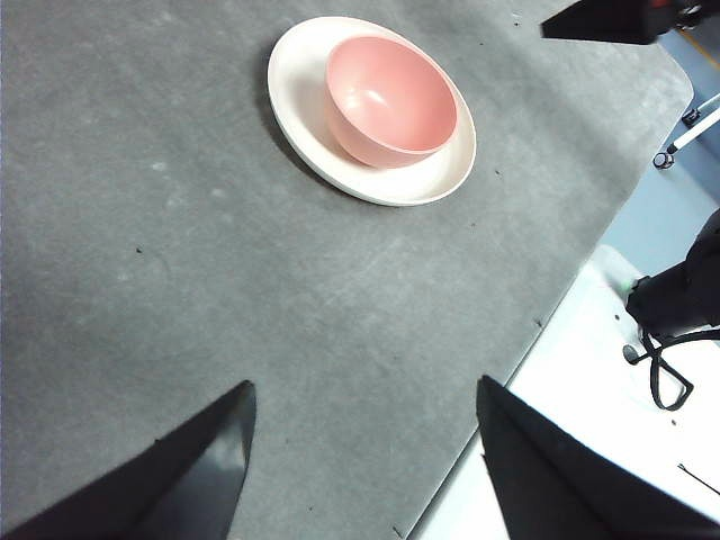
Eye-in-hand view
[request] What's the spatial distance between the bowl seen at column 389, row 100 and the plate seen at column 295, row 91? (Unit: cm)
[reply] ~8.9 cm.
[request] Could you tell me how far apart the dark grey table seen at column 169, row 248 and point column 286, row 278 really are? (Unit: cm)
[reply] ~8.2 cm.
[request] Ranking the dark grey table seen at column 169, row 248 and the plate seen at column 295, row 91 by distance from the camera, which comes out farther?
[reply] The plate.
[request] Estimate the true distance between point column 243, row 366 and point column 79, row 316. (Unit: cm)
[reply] ~10.1 cm.
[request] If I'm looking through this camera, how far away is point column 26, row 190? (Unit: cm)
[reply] ~32.2 cm.
